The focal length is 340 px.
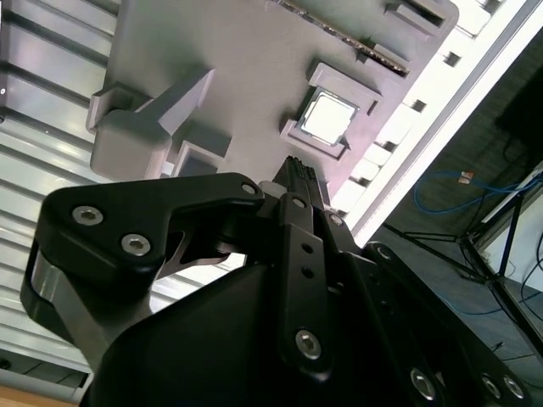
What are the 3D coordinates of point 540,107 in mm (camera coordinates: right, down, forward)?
(884, -310, 1090)

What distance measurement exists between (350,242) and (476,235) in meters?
1.36

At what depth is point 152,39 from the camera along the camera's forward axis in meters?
0.25

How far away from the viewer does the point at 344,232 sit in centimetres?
12.4

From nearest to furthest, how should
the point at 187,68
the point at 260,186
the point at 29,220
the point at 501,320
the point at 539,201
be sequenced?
the point at 260,186
the point at 187,68
the point at 29,220
the point at 539,201
the point at 501,320

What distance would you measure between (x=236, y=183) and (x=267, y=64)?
169mm

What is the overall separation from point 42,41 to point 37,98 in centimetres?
4.9

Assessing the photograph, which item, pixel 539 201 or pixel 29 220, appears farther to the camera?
pixel 539 201

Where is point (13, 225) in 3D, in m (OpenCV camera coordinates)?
(-0.276, 0.025, 0.356)

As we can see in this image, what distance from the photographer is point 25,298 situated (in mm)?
84

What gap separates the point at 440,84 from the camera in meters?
0.26

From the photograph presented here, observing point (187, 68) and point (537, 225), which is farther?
point (537, 225)

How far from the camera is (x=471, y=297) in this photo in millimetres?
1576

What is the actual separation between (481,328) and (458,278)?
0.42m

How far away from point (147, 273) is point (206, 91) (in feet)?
0.73

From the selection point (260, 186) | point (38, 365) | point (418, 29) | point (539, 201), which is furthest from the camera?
point (539, 201)

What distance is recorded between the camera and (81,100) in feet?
0.92

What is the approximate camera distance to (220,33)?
0.799 feet

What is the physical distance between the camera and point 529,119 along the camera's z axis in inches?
43.87

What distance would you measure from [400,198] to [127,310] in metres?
0.29

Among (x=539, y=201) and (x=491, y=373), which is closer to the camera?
(x=491, y=373)

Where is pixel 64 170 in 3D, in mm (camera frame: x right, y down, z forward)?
(-197, -30, 318)

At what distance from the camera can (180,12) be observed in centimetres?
23.8
